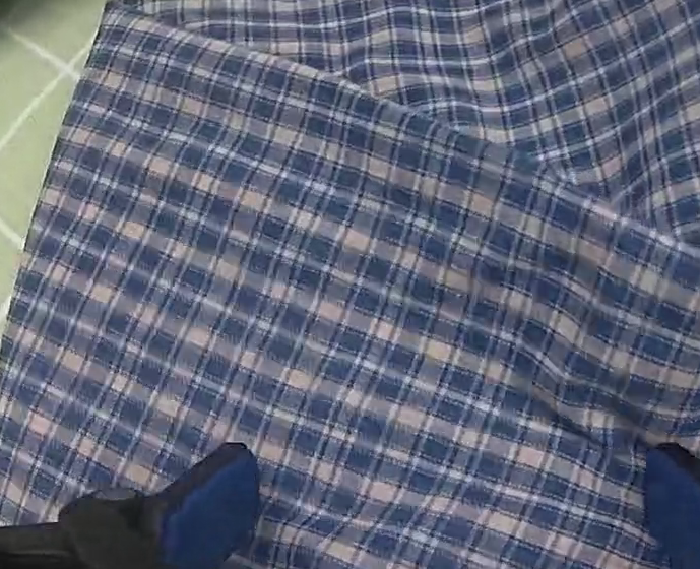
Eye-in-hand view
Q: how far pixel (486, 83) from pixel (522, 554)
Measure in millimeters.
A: Roughly 116 mm in a straight line.
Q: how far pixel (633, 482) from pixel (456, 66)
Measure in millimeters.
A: Roughly 113 mm in a straight line.
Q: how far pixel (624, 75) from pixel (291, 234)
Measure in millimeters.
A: Roughly 93 mm in a straight line.
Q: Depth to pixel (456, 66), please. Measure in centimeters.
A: It's about 19.1 cm away.
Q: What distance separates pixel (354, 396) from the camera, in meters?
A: I'd say 0.165 m.
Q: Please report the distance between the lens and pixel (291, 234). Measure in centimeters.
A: Looks like 17.1 cm.
